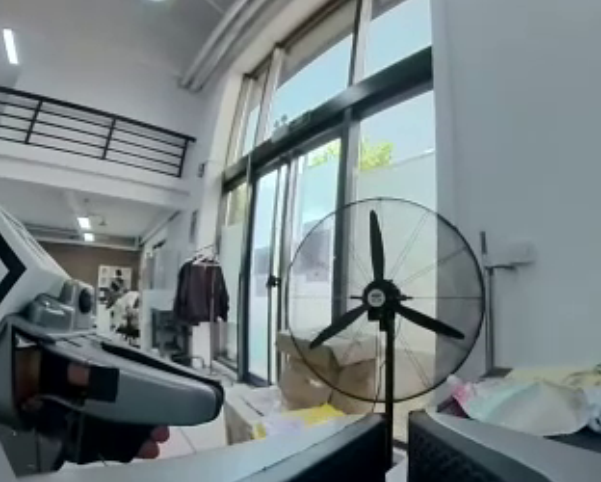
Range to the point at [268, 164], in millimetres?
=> 3280 millimetres
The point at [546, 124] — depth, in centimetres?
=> 83.1 centimetres
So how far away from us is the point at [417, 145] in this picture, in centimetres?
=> 171.6 centimetres
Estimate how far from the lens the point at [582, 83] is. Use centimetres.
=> 71.6 centimetres
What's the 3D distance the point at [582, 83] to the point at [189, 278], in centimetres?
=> 350.6 centimetres
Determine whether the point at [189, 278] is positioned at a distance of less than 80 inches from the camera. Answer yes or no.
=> no
